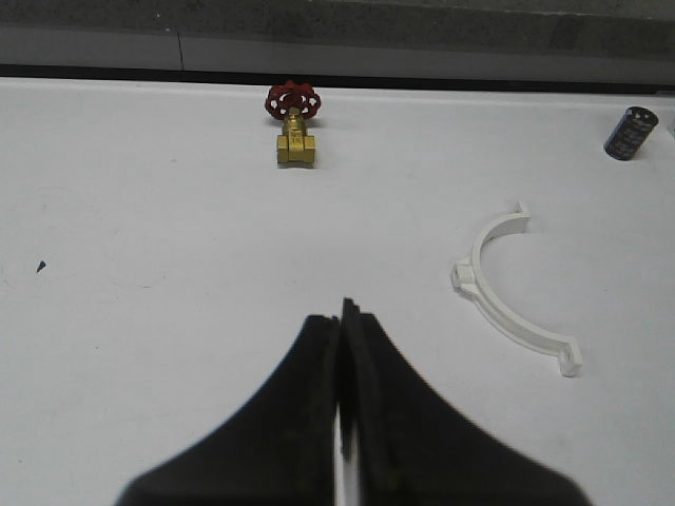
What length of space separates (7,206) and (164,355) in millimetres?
186

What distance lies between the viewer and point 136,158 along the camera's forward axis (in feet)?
1.48

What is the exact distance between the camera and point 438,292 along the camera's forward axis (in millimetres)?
394

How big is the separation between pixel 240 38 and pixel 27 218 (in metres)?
0.25

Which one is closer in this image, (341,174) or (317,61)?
(341,174)

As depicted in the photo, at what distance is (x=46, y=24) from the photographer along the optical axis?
0.47 metres

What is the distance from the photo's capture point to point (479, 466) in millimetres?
63

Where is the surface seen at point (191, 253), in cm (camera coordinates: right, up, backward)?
(-11.2, -1.8, -39.4)

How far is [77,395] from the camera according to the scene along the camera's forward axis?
1.042ft

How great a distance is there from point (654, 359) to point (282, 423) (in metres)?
0.39

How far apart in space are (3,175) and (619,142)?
1.819 feet

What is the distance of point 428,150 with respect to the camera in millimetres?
500

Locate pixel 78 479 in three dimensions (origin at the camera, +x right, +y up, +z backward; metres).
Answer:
(-0.144, -0.138, -0.288)

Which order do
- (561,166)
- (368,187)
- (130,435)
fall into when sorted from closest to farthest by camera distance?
(130,435) < (368,187) < (561,166)

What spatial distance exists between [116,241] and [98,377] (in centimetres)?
10.8

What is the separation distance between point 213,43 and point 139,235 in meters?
0.21

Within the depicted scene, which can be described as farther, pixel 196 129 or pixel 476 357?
pixel 196 129

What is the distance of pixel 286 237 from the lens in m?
0.41

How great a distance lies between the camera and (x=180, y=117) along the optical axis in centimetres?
49.3

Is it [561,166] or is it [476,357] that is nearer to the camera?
[476,357]

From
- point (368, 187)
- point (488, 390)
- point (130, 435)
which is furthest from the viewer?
point (368, 187)

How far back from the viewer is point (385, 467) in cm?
6.4

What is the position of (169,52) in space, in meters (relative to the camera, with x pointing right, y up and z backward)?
(-0.165, 0.173, -0.509)
